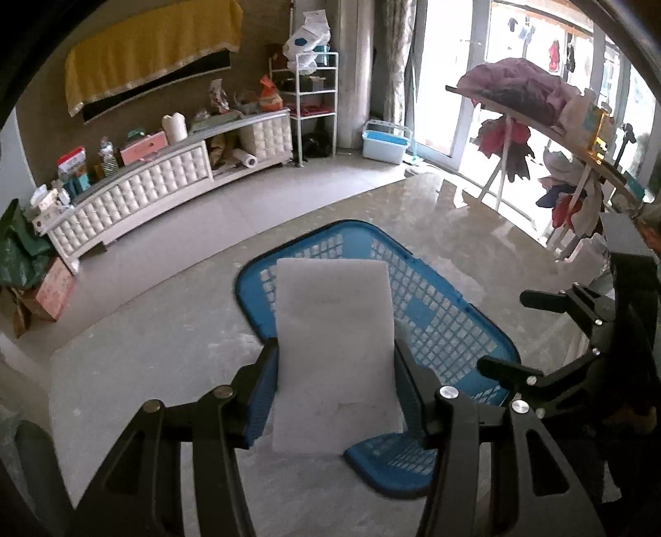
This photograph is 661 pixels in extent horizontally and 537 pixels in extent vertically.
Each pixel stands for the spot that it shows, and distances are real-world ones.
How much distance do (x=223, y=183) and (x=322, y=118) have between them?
89.2 cm

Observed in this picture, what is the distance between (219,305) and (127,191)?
1.23 metres

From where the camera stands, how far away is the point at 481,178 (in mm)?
1551

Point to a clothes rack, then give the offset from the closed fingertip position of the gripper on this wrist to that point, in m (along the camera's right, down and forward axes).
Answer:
(507, 151), offset (0.632, -0.483, 0.544)

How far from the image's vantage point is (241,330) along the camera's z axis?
345 mm

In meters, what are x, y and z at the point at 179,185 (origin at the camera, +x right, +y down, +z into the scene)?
(-0.886, -0.520, 1.202)

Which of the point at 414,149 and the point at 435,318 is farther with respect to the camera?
the point at 414,149

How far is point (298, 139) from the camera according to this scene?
1.48m

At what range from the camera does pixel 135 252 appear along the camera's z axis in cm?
104.9

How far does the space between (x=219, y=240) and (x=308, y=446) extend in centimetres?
118.5

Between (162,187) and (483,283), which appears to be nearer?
(483,283)

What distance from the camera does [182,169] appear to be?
3.794 feet

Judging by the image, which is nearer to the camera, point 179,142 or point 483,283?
point 483,283

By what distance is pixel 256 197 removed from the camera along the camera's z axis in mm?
1355

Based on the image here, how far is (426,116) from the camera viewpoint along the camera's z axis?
1613 mm

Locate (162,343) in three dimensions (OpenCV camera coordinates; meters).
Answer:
(-0.266, 0.104, 0.319)

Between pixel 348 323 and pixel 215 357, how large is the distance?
10.35 inches

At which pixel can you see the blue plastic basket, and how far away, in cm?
(429, 326), 27.9 cm

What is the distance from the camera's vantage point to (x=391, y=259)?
0.29m
